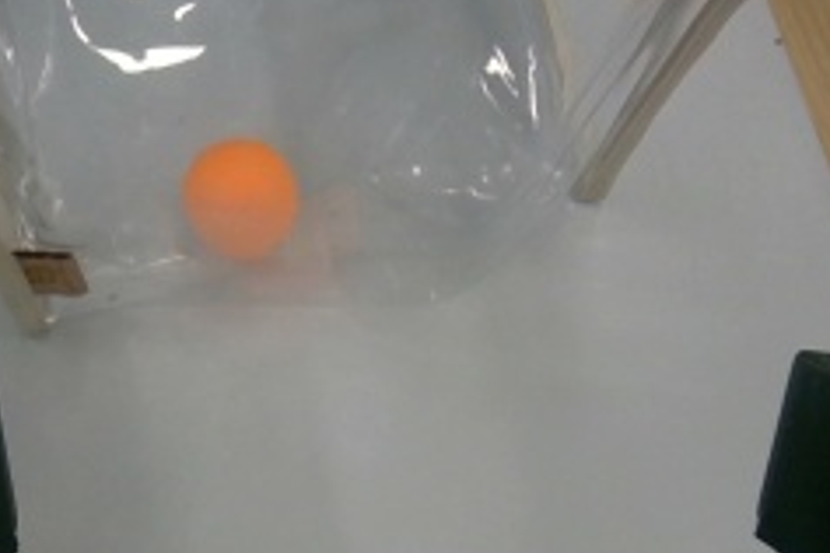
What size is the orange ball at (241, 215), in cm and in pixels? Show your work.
Actual span: about 4.9 cm
Edge pixels: (241, 141), (241, 260)
Apparent span = 260 - 141 = 119 px
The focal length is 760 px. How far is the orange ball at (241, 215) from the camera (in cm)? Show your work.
Depth = focal length * actual span / apparent span = 760 * 4.9 / 119 = 31.3 cm
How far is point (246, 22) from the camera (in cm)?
31.4
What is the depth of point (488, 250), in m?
0.300
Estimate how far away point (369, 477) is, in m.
0.280
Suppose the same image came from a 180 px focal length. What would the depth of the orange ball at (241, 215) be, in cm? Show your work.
Depth = focal length * actual span / apparent span = 180 * 4.9 / 119 = 7.4 cm
